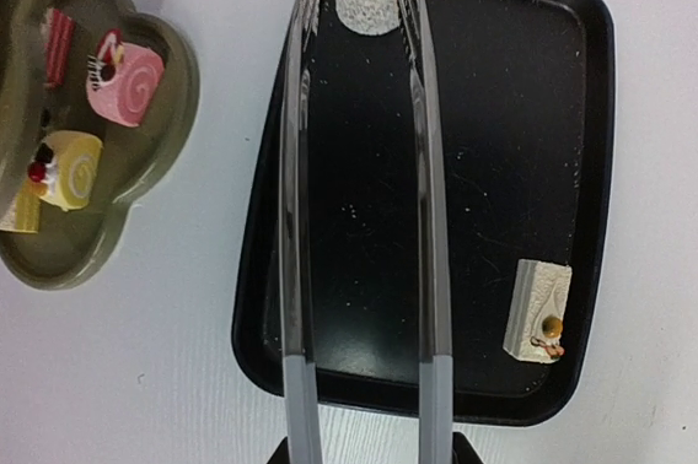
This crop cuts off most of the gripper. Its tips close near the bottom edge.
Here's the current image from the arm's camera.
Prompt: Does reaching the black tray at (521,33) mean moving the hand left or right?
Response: With the gripper as reference, the black tray at (521,33) sits to the right.

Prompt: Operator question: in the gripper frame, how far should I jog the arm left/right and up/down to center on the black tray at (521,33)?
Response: The in-plane displacement from the gripper axis to the black tray at (521,33) amounts to 11.6 centimeters right and 10.3 centimeters up.

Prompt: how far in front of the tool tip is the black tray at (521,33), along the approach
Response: The gripper's remaining advance to be level with the black tray at (521,33) is 27.0 centimeters.

